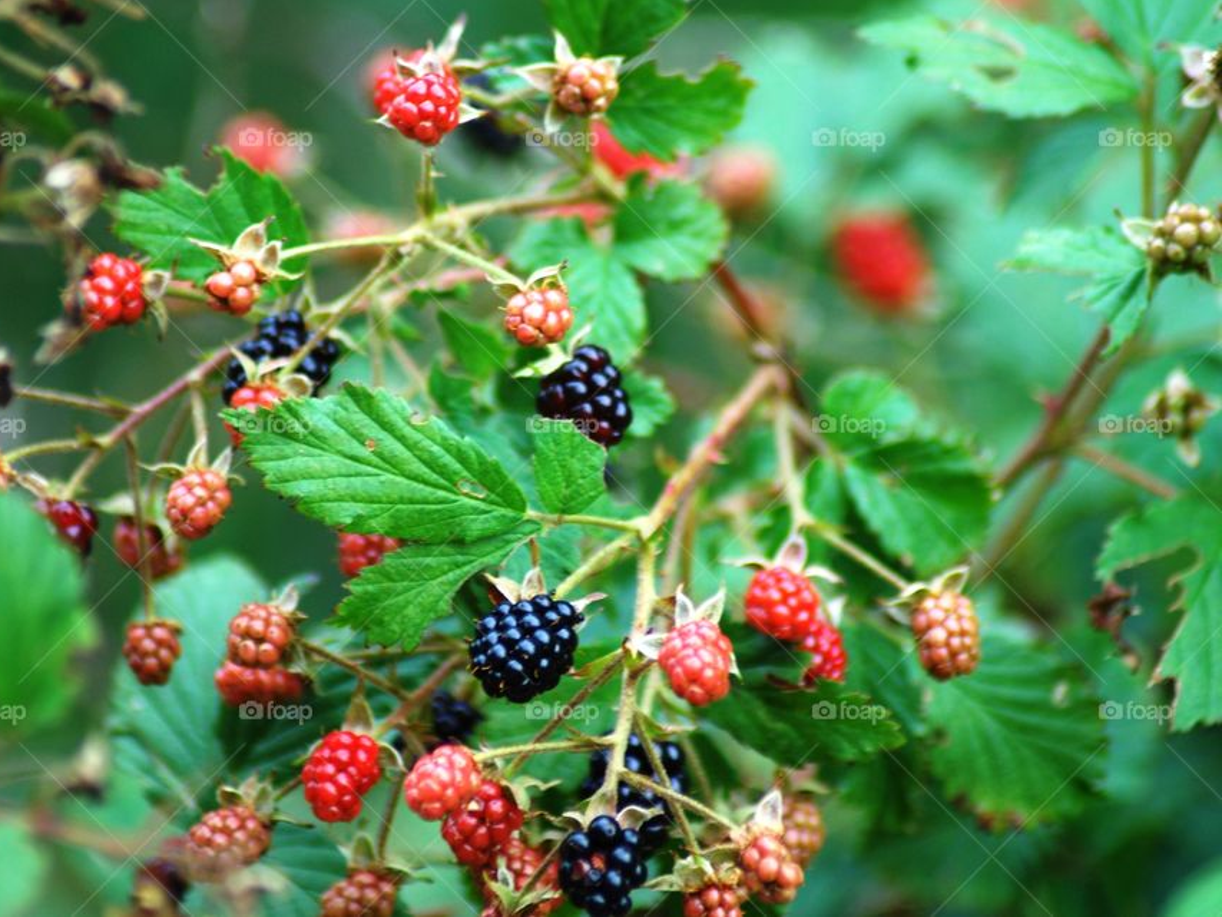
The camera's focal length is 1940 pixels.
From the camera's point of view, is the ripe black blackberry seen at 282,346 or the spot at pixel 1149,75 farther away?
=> spot at pixel 1149,75
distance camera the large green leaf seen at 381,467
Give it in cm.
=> 31.8
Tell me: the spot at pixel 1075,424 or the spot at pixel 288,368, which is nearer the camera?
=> spot at pixel 288,368
